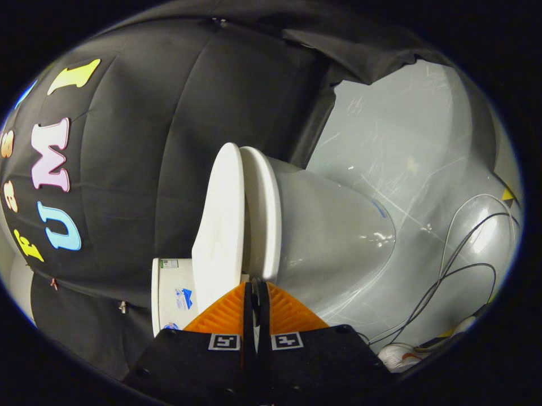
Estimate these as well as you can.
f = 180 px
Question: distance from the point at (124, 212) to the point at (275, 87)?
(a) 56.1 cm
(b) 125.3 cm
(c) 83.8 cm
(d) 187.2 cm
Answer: c

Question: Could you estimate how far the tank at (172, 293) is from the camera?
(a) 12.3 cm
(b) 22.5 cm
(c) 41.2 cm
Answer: c

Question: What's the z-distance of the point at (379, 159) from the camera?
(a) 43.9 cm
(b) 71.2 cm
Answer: a

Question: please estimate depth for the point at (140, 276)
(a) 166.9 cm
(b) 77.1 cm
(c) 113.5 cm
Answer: b

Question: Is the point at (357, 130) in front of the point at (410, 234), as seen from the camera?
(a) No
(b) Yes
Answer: a

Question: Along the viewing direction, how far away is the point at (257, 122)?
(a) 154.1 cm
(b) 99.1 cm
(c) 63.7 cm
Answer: c

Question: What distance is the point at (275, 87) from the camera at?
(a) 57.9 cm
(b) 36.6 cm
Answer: a

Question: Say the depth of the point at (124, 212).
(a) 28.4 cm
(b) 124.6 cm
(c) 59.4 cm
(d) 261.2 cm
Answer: c

